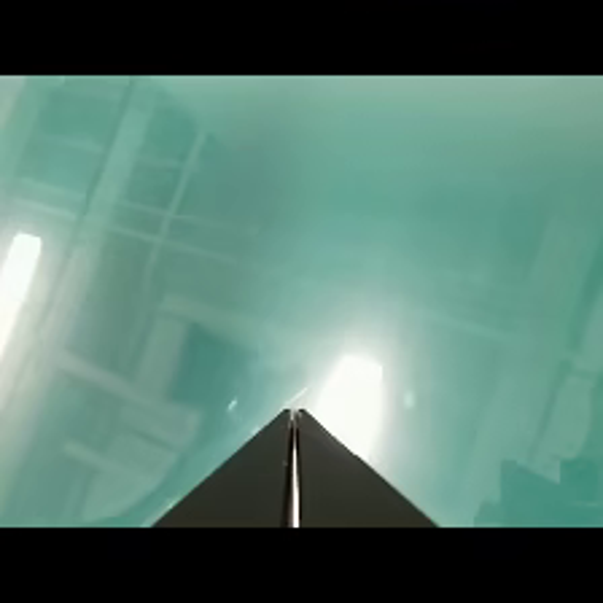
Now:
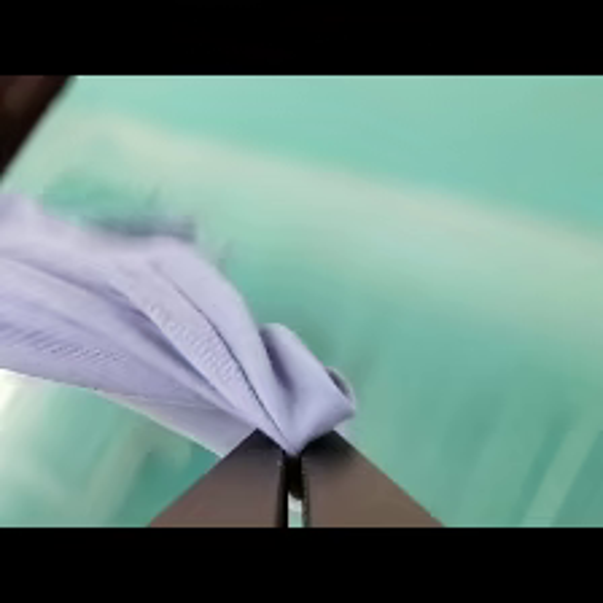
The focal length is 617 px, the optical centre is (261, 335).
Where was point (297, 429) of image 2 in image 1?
moved
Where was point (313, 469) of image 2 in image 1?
on the gripper
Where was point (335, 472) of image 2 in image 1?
on the gripper
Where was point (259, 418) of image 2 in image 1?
moved
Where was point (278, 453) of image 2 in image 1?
on the gripper
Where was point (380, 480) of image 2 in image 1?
on the gripper
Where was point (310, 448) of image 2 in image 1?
on the gripper
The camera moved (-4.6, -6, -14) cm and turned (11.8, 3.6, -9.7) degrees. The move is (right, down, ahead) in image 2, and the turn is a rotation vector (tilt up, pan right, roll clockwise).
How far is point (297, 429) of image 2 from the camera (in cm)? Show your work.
Same point in image 1: it moved, so can't triangulate
Estimated depth: about 13.6 cm
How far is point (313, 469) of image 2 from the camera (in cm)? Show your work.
Same point in image 1: it moves with the camera, so can't triangulate
Estimated depth: about 12.8 cm
